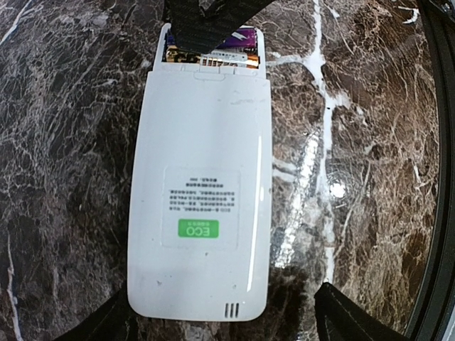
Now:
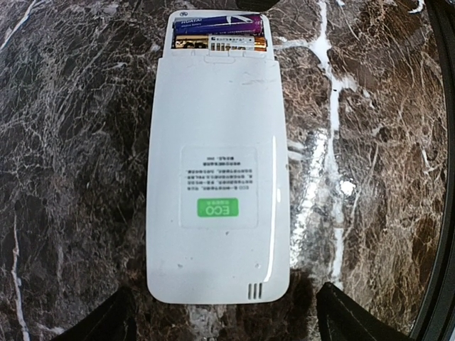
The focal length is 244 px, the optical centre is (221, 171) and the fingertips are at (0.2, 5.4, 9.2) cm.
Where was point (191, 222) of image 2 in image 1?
[171, 242]
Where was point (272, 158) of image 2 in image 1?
[256, 181]
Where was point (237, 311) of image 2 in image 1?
[231, 328]
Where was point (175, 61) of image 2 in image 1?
[164, 76]
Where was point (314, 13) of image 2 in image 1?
[309, 26]
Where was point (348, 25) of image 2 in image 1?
[342, 39]
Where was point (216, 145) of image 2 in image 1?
[200, 166]
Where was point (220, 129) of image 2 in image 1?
[204, 150]
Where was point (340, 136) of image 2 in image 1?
[332, 155]
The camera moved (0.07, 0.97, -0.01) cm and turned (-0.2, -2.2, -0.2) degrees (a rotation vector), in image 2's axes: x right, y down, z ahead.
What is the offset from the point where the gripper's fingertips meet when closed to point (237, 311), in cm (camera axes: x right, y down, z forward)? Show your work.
In image 1: (231, 328)
Lens distortion: too large to triangulate
Depth by eye ≈ 9.7 cm
Right of the camera ≈ 0.7 cm
Down from the camera ≈ 6.3 cm
Offset = (right, down, depth) - fingertips = (0.7, 6.3, 9.7) - (0.2, 5.4, 9.2) = (0.5, 0.9, 0.5) cm
Between the fingers? maybe
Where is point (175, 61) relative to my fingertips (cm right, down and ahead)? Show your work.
In image 1: (164, 76)
Lens distortion: too large to triangulate
Depth by eye ≈ 9.9 cm
Right of the camera ≈ -2.0 cm
Down from the camera ≈ -4.8 cm
Offset = (right, down, depth) - fingertips = (-2.0, -4.8, 9.9) - (0.2, 5.4, 9.2) = (-2.2, -10.2, 0.7) cm
Between the fingers? no
